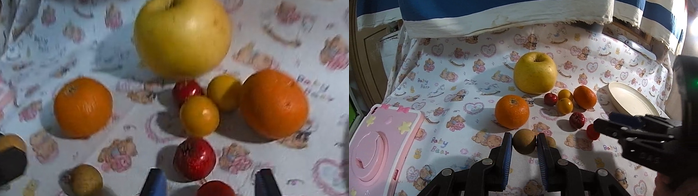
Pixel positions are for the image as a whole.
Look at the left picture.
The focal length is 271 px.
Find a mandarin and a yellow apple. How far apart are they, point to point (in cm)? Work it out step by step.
Mandarin: pixel (274, 103), depth ≈ 16.5 cm
Yellow apple: pixel (182, 31), depth ≈ 19.8 cm
Difference across the image ≈ 8.1 cm
Depth difference = 19.8 - 16.5 = 3.3 cm
Distance = sqrt(difference across the image^2 + depth difference^2) = sqrt(8.1^2 + 3.3^2) = 8.7 cm
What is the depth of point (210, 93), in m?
0.202
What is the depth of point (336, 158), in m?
0.171
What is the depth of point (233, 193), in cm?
14.4
